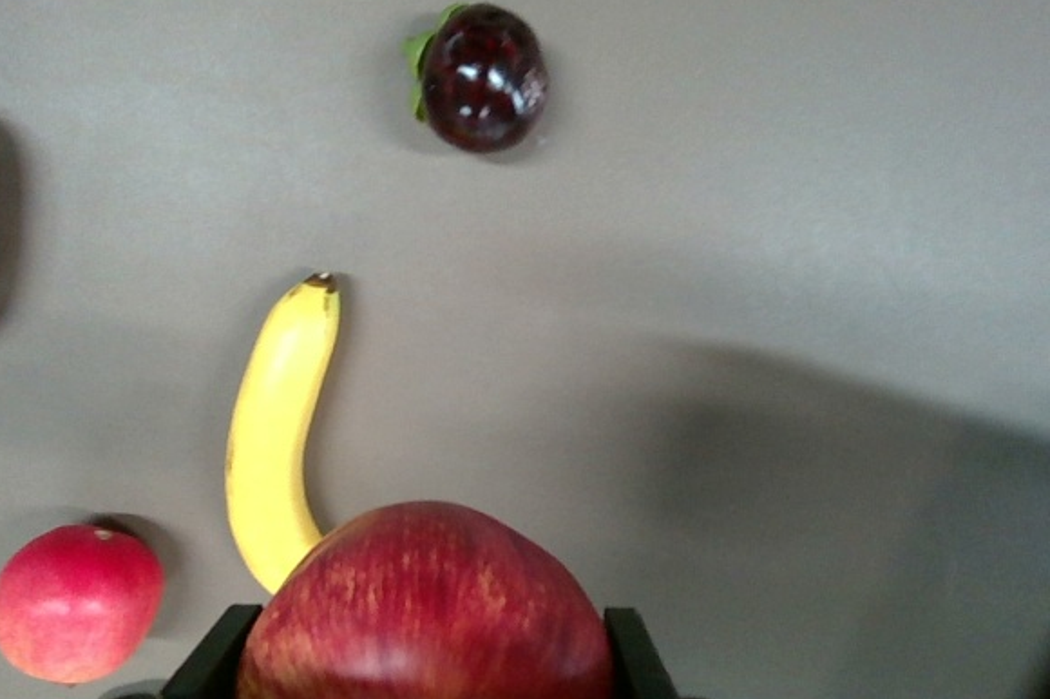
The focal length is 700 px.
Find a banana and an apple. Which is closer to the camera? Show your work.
Banana: at (277, 426), depth ~ 34.7 cm
Apple: at (426, 661), depth ~ 11.3 cm
Depths: 11.3 < 34.7
Closer to the camera: apple
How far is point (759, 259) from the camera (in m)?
0.369
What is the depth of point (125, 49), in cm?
33.4
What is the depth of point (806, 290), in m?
0.374
